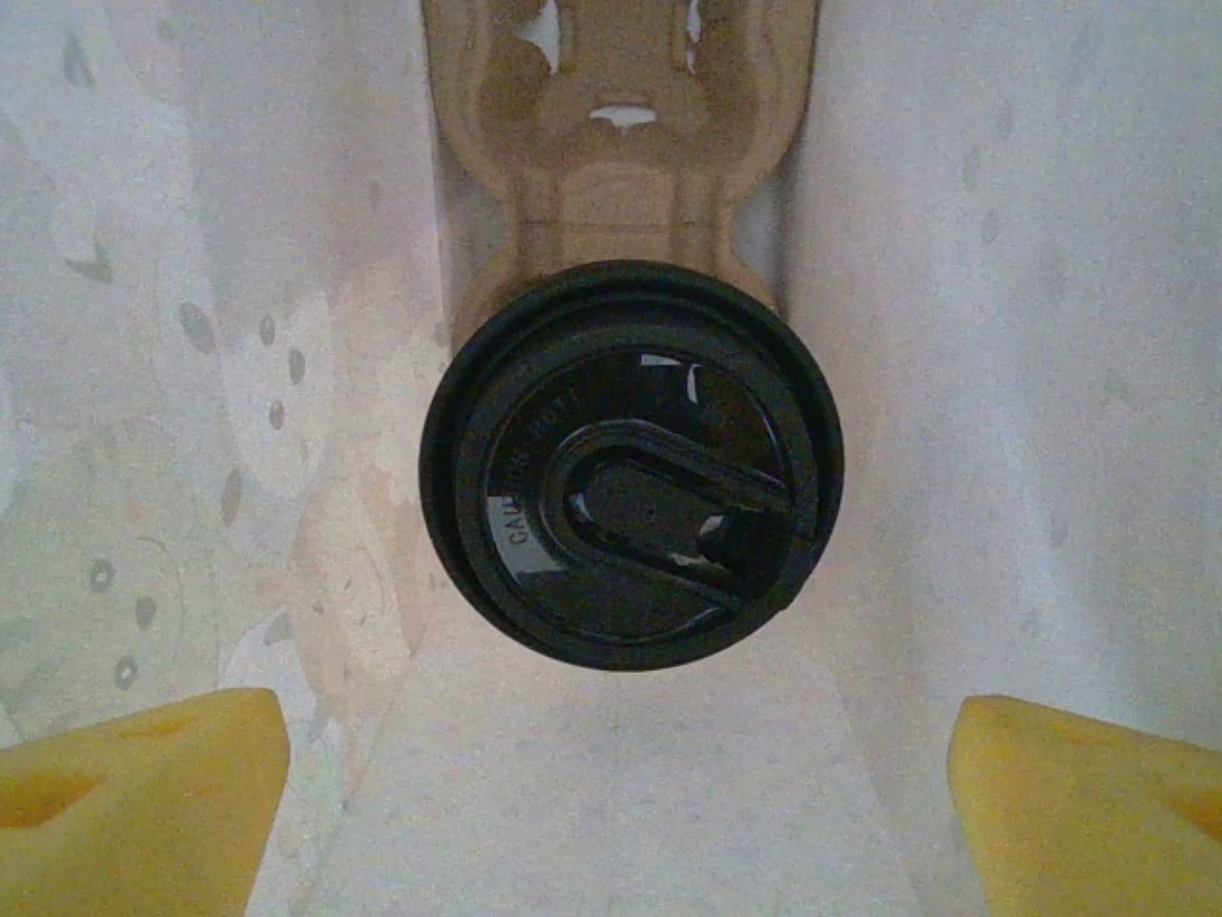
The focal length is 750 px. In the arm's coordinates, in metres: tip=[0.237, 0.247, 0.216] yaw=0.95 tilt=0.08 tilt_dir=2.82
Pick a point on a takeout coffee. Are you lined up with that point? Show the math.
Takeout coffee: at (631, 501)
Spot straight below the gripper: (624, 518)
Error right in the image ≈ 0.002 m
Error up in the image ≈ 0.003 m
Image right, in the arm's axes = (cos(yaw), sin(yaw)) = (cos(0.95), sin(0.95)) = (0.582, 0.813)
Image up, in the arm's axes = (-sin(yaw), cos(yaw)) = (-0.813, 0.582)
Move = error right * image right + error up * image up = 0.002 * (0.582, 0.813) + 0.003 * (-0.813, 0.582) = (-0.001, 0.003) m
New position = tip + move = (0.237, 0.247) + (-0.001, 0.003) = (0.236, 0.250) m
Distance to move = sqrt((-0.001)^2 + 0.003^2) = 0.003 m
Lined up (within 0.02 m)? 0.003 < 0.02, so yes
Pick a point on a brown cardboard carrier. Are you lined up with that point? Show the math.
Brown cardboard carrier: at (621, 96)
Spot straight below the gripper: (624, 518)
Error right in the image ≈ -0.003 m
Error up in the image ≈ 0.084 m
Image right, in the arm's axes = (cos(yaw), sin(yaw)) = (cos(0.95), sin(0.95)) = (0.582, 0.813)
Image up, in the arm's axes = (-sin(yaw), cos(yaw)) = (-0.813, 0.582)
Move = error right * image right + error up * image up = -0.003 * (0.582, 0.813) + 0.084 * (-0.813, 0.582) = (-0.070, 0.046) m
New position = tip + move = (0.237, 0.247) + (-0.070, 0.046) = (0.167, 0.293) m
Distance to move = sqrt((-0.070)^2 + 0.046^2) = 0.084 m
Lined up (within 0.02 m)? 0.084 >= 0.02, so no
